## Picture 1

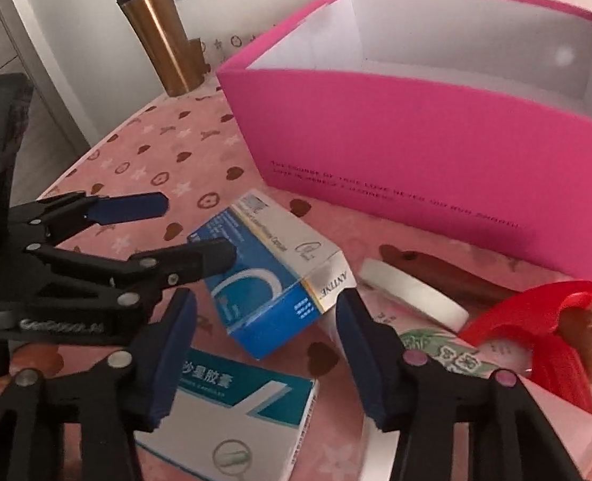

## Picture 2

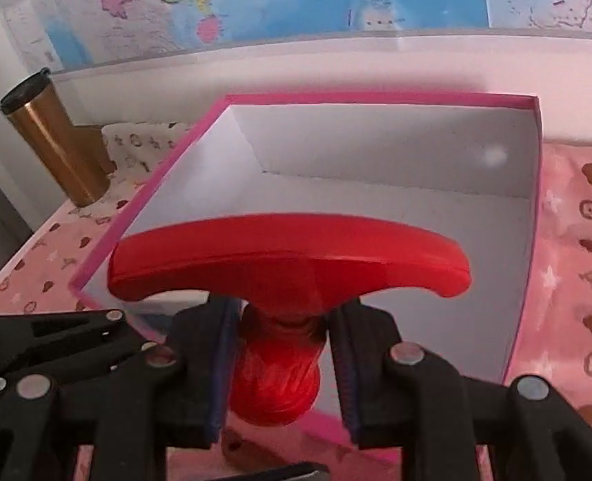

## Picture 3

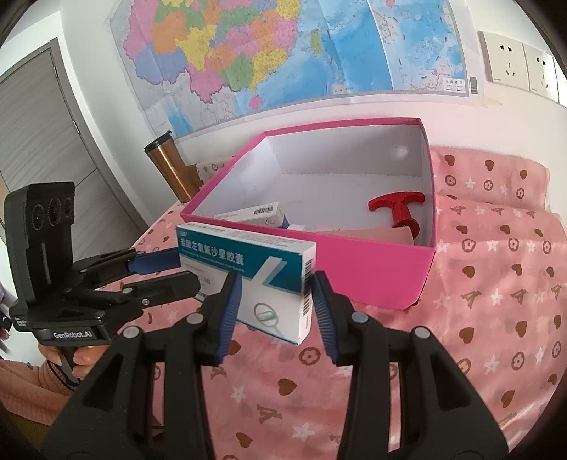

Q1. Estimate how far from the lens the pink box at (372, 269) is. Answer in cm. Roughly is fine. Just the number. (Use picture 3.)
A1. 16

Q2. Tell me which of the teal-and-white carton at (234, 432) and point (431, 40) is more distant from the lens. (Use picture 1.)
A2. point (431, 40)

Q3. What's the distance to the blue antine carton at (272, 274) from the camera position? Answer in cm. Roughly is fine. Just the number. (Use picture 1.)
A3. 15

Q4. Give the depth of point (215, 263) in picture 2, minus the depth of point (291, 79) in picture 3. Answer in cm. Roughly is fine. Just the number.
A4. -26

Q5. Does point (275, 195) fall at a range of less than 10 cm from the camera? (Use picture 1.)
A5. No

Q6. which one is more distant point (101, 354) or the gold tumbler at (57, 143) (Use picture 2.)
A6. gold tumbler at (57, 143)

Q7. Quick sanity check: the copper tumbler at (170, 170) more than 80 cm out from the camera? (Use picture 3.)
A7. No

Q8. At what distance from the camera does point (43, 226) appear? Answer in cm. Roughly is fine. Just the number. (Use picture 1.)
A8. 14

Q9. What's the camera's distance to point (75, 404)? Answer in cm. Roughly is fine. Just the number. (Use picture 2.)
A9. 7

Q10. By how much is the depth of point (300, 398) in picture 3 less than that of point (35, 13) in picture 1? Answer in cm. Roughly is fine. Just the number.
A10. 57

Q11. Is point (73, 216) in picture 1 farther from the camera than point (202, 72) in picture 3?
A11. No

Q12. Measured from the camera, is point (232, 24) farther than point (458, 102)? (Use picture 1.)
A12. Yes

